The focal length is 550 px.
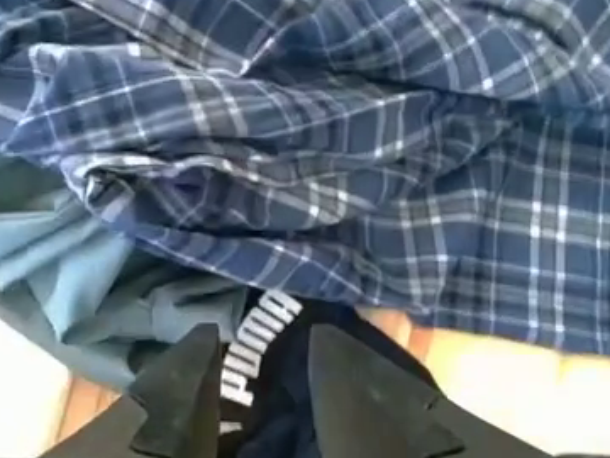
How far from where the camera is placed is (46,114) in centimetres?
26.8

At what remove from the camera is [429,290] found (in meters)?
0.368

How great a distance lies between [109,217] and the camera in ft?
0.872

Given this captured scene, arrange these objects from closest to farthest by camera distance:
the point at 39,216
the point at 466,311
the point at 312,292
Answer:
the point at 39,216 → the point at 312,292 → the point at 466,311

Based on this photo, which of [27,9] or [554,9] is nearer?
[27,9]

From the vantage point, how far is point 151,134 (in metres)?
0.282

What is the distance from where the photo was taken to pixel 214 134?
298 millimetres

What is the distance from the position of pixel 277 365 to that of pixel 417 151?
0.163m

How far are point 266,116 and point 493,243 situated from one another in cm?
19.4

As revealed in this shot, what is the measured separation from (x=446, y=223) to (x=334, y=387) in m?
0.303

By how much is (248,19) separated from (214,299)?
0.170 meters

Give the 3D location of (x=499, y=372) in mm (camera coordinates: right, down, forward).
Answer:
(133, 101, 401)

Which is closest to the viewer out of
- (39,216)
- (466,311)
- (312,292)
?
(39,216)

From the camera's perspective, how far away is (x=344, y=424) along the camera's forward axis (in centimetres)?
8.5

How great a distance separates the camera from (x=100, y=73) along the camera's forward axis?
0.286 meters

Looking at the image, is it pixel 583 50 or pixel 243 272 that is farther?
pixel 583 50

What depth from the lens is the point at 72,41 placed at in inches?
11.67

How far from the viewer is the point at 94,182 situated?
0.871ft

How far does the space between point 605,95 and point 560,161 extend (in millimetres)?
65

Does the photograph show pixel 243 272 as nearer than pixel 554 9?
Yes

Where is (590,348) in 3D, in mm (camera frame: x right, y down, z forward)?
(197, 84, 411)

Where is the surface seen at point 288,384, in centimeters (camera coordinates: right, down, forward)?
(-1.1, 9.6, 33.8)

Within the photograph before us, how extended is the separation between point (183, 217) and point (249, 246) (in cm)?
4.1
